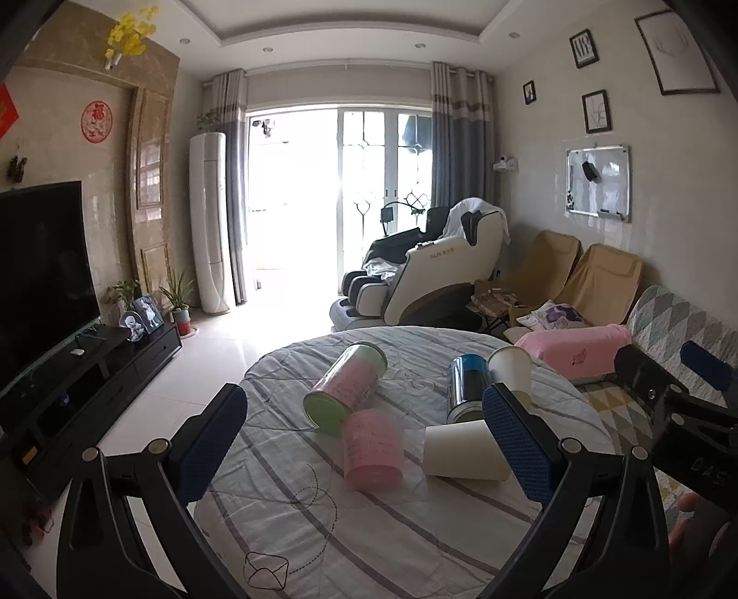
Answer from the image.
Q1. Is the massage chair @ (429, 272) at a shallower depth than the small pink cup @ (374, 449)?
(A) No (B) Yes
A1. A

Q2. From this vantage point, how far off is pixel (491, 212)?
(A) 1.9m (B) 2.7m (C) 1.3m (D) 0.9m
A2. A

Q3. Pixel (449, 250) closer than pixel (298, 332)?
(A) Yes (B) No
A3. A

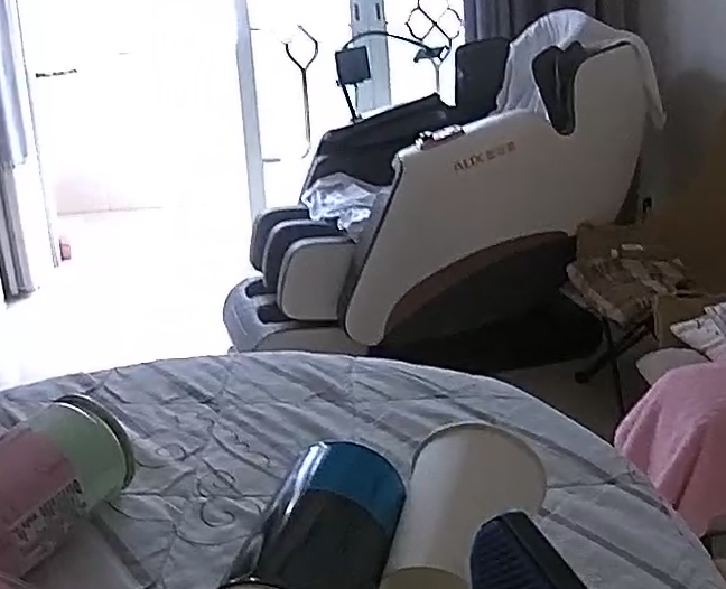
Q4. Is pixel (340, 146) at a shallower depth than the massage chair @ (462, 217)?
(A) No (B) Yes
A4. A

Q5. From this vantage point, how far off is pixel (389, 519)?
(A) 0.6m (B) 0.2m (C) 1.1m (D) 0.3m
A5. D

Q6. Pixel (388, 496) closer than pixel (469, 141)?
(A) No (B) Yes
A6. B

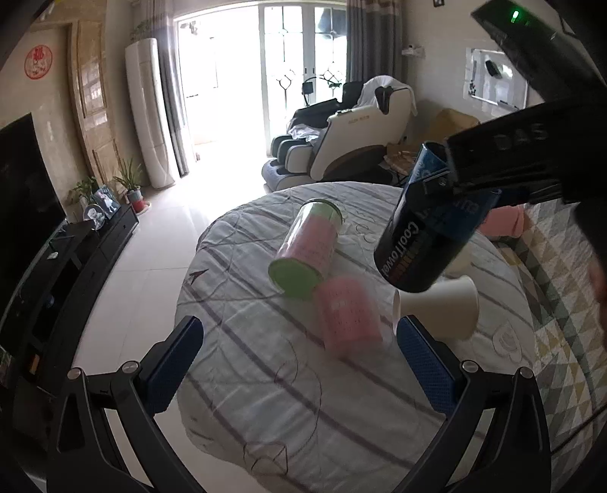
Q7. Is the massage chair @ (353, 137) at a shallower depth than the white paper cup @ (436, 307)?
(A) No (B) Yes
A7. A

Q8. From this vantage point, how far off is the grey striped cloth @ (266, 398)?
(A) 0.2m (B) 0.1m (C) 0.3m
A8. A

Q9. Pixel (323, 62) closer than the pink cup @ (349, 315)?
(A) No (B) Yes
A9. A

